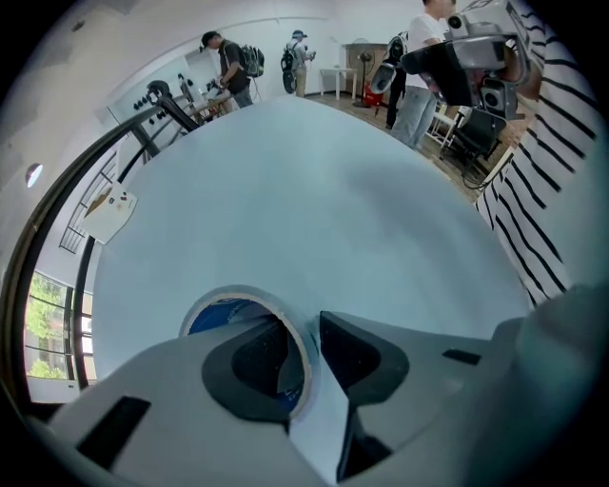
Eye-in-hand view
### Given pixel (307, 270) and pixel (385, 159), return the one farther from the camera.
pixel (385, 159)

### Work out whether pixel (414, 260) or pixel (332, 154) is the more distant one.
pixel (332, 154)

### How far away does pixel (412, 164) sit from the point where this was shot?
7.6 inches

### Which is more close to camera, pixel (381, 319) or pixel (214, 274)?
pixel (381, 319)

### Say how far pixel (307, 270) is from pixel (381, 319).
3.3 inches

